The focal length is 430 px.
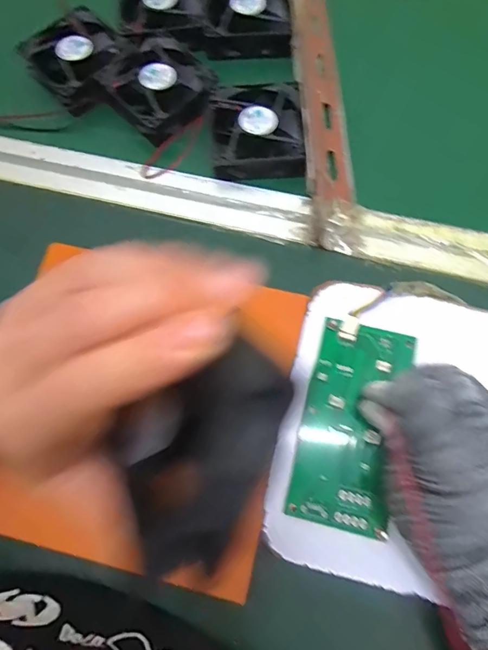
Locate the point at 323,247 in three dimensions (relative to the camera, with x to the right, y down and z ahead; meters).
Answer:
(0.064, -0.062, 0.344)

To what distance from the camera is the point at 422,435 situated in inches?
8.76

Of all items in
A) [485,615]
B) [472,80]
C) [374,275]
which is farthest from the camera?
[472,80]

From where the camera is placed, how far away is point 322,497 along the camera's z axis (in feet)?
0.91

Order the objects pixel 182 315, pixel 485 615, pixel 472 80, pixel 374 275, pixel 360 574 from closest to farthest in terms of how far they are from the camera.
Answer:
1. pixel 182 315
2. pixel 485 615
3. pixel 360 574
4. pixel 374 275
5. pixel 472 80

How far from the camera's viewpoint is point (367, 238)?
1.141 ft

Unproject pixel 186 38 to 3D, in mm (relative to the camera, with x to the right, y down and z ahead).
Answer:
(-54, -272, 408)

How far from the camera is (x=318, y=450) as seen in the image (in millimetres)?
284

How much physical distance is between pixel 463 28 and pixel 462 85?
52 mm

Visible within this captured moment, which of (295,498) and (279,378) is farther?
(295,498)

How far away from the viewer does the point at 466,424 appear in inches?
8.64

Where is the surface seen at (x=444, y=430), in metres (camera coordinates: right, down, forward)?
(0.102, 0.054, 0.218)

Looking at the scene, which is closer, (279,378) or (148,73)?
(279,378)

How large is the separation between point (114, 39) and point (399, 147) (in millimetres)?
316

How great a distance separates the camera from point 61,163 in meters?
0.38

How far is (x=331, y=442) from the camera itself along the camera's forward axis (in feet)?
0.94

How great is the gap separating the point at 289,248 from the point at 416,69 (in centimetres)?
27.1

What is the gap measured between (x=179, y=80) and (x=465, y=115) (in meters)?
0.32

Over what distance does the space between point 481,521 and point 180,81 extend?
15.38 inches

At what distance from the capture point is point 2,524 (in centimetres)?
26.3

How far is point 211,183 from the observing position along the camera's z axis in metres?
0.36

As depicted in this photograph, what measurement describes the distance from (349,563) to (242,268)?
232 mm

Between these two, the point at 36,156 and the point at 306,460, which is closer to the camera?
the point at 306,460
